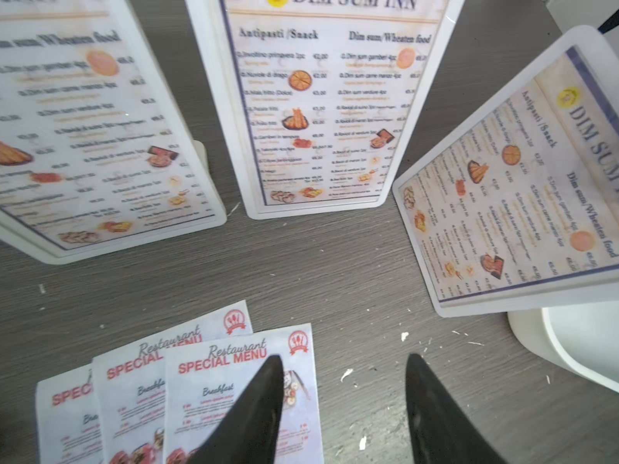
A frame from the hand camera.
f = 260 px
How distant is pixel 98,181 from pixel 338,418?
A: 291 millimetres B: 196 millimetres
A
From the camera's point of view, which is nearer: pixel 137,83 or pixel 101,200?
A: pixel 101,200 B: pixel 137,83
B
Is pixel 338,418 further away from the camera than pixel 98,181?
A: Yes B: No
A
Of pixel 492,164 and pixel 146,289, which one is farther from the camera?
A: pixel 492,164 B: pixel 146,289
B
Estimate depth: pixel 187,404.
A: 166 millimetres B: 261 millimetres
B
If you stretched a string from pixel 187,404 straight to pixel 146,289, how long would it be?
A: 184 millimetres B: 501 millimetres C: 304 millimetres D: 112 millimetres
D
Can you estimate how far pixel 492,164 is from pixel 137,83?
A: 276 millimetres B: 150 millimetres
A
